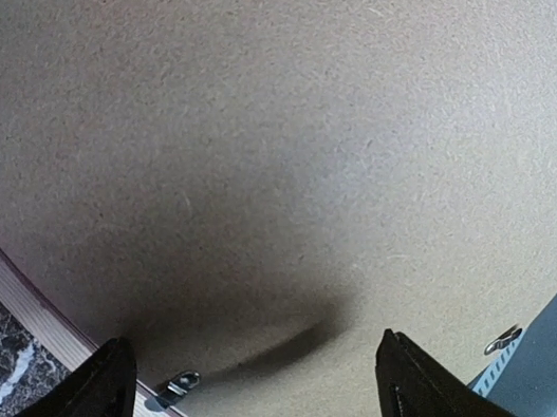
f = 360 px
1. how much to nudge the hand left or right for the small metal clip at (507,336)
right 12.1 cm
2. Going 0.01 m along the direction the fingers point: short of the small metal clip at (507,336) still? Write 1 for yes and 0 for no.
1
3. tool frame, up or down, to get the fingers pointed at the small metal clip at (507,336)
down
